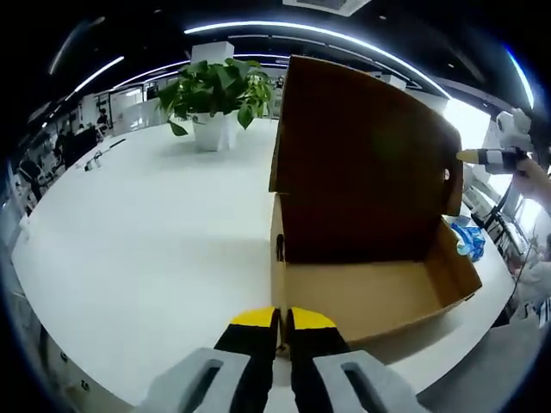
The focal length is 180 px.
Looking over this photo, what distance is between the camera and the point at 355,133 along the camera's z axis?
0.150 metres

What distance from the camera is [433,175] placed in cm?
17.3

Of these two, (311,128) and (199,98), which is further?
(199,98)

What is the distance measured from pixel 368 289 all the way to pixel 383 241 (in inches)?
3.04

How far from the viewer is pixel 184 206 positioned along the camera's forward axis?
11.89 inches

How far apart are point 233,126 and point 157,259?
1.463 feet

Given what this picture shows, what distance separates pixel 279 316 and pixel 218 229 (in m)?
0.202

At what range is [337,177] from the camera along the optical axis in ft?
0.587

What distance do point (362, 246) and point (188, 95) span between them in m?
0.495

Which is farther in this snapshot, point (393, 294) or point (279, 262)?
point (393, 294)

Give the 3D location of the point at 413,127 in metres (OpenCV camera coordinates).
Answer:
(0.134, -0.100, 0.132)

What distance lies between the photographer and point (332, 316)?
18.0 cm

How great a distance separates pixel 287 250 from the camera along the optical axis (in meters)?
0.232

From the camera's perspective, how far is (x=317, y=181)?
18.1 cm

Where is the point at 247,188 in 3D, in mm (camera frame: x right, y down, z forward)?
(-75, -75, 366)

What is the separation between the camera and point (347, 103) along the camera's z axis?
12.6 centimetres

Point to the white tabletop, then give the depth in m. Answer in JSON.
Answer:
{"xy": [145, 224], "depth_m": 0.256}

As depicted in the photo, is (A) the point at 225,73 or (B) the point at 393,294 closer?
(B) the point at 393,294
